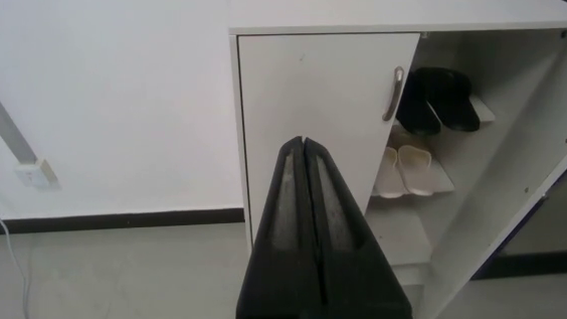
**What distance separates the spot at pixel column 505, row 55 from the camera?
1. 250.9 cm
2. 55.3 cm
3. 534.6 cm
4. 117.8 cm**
2

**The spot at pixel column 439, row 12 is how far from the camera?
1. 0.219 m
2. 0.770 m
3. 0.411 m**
3

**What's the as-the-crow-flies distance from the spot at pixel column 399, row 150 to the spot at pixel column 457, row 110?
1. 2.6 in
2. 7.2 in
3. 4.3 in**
2

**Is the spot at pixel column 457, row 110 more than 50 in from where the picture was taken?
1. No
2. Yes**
1

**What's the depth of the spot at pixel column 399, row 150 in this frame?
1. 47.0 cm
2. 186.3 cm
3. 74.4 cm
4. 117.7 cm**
3

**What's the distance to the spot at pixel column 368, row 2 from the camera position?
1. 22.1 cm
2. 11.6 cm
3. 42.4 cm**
3

